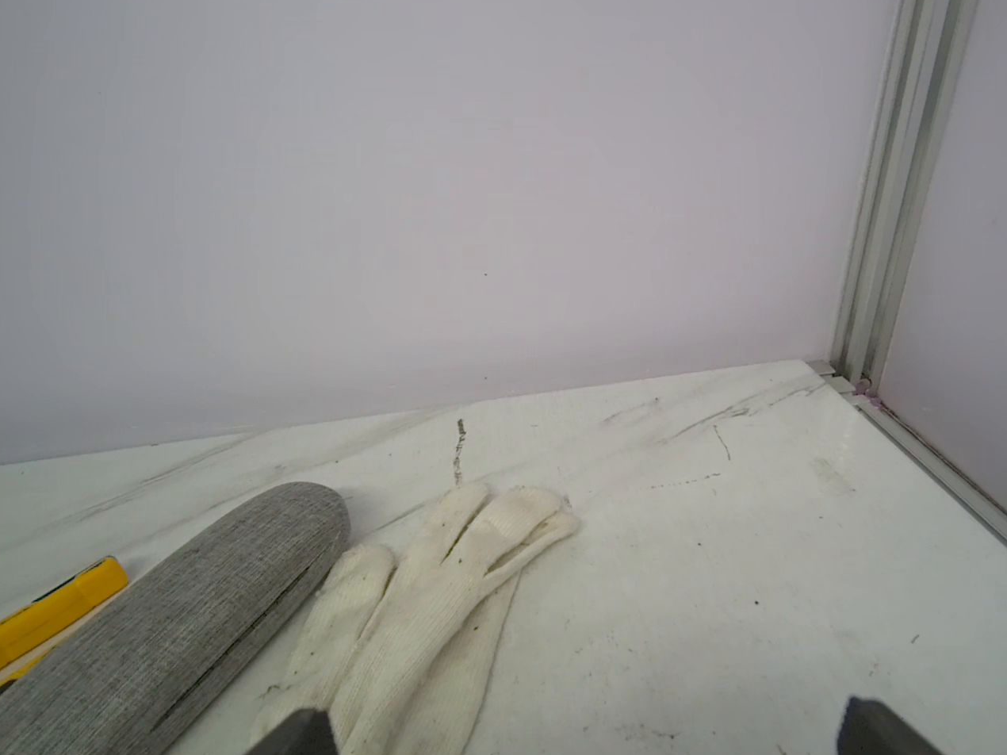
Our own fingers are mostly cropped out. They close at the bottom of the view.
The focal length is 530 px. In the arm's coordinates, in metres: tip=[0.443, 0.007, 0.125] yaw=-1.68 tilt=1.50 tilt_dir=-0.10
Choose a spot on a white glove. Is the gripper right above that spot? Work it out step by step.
White glove: at (421, 624)
Where the gripper would land: below the image
Offset right in the image ~ -0.068 m
Offset up in the image ~ 0.096 m
Image right, in the arm's axes = (cos(yaw), sin(yaw)) = (cos(-1.68), sin(-1.68)) = (-0.109, -0.994)
Image up, in the arm's axes = (-sin(yaw), cos(yaw)) = (0.994, -0.109)
Move = offset right * image right + offset up * image up = -0.068 * (-0.109, -0.994) + 0.096 * (0.994, -0.109) = (0.103, 0.057) m
Goal = tip + move = (0.443, 0.007) + (0.103, 0.057) = (0.546, 0.064) m
Length of the move = sqrt(0.103**2 + 0.057**2) = 0.118 m
Lined up (within 0.02 m)? 0.118 >= 0.02, so no
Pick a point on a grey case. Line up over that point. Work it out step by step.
Grey case: at (142, 665)
Where the gripper would land: below the image
Offset right in the image ~ -0.162 m
Offset up in the image ~ 0.073 m
Image right, in the arm's axes = (cos(yaw), sin(yaw)) = (cos(-1.68), sin(-1.68)) = (-0.109, -0.994)
Image up, in the arm's axes = (-sin(yaw), cos(yaw)) = (0.994, -0.109)
Move = offset right * image right + offset up * image up = -0.162 * (-0.109, -0.994) + 0.073 * (0.994, -0.109) = (0.090, 0.153) m
Goal = tip + move = (0.443, 0.007) + (0.090, 0.153) = (0.533, 0.160) m
Length of the move = sqrt(0.090**2 + 0.153**2) = 0.178 m
Lined up before moving (within 0.02 m)? 0.178 >= 0.02, so no
